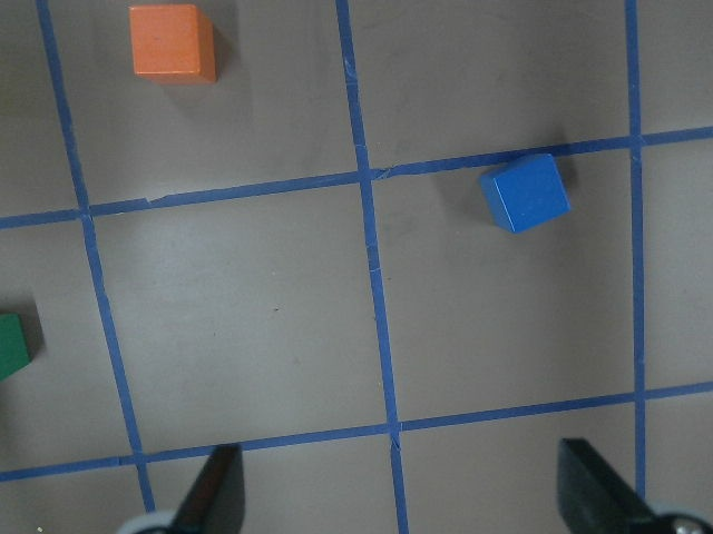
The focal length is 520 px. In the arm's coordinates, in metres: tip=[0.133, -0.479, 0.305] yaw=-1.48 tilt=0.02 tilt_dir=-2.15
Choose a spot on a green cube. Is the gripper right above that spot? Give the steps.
Green cube: pixel (13, 349)
Where the gripper would land: (367, 288)
Error right in the image ≈ -0.310 m
Error up in the image ≈ -0.045 m
Image right, in the arm's axes = (cos(yaw), sin(yaw)) = (cos(-1.48), sin(-1.48)) = (0.091, -0.996)
Image up, in the arm's axes = (-sin(yaw), cos(yaw)) = (0.996, 0.091)
Move = error right × image right + error up × image up = -0.310 × (0.091, -0.996) + (-0.045) × (0.996, 0.091) = (-0.073, 0.305) m
Target = tip + move = (0.133, -0.479) + (-0.073, 0.305) = (0.060, -0.174) m
Length of the move = √((-0.073)² + 0.305²) = 0.314 m
Lined up (within 0.02 m)? 0.314 ≥ 0.02, so no
